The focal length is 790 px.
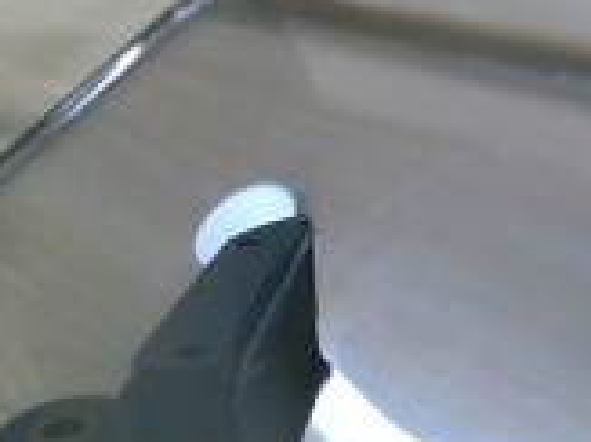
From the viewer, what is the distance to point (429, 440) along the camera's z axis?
0.594 feet

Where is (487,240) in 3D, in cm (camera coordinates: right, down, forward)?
(5.3, 0.5, 21.2)

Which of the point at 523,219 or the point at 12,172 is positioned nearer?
the point at 523,219

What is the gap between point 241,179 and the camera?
0.930ft

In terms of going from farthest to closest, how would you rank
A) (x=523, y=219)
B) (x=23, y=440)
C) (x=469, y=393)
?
(x=523, y=219) > (x=469, y=393) > (x=23, y=440)

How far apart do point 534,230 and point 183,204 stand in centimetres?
13.1

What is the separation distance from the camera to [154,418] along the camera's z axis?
73mm

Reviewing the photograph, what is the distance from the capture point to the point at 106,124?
0.352 m

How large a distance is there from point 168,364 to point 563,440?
120mm

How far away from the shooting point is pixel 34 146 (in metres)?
0.369

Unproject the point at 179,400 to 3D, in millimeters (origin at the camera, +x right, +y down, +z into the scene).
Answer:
(-10, 16, 72)

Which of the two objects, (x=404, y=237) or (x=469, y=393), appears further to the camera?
(x=404, y=237)

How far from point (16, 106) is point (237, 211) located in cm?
18.0

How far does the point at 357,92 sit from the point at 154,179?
0.083 meters

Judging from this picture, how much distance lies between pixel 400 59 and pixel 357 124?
33 millimetres

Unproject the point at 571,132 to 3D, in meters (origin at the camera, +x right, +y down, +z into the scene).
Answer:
(0.081, -0.026, 0.223)

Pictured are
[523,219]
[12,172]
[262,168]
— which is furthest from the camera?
[12,172]

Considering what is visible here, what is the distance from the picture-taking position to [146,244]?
0.284 meters

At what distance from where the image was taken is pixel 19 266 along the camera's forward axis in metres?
0.311

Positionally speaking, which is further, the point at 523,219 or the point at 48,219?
the point at 48,219

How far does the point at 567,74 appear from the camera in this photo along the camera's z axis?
9.43 inches

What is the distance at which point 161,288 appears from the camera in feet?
0.868

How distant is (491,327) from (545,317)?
0.014 meters
